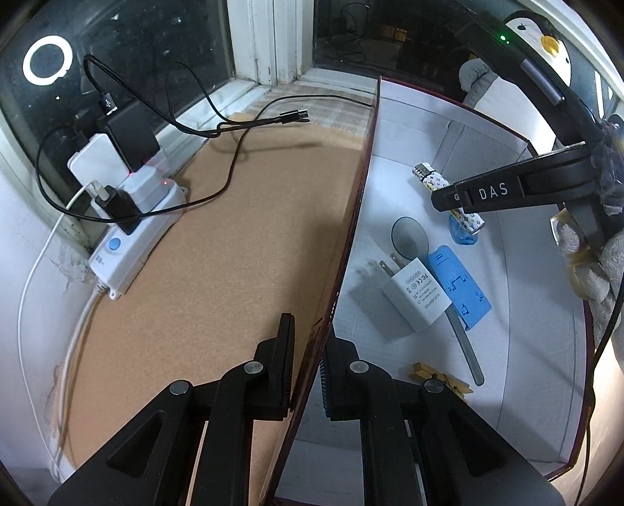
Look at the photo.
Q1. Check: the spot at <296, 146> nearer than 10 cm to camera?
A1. no

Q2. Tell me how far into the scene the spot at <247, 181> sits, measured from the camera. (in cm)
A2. approximately 24.7 cm

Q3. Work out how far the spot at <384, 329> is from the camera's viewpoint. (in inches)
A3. approximately 6.9 in

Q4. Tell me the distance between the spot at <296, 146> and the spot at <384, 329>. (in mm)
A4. approximately 230 mm

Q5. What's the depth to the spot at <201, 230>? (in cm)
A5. approximately 21.4 cm

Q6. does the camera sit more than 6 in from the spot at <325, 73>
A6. yes

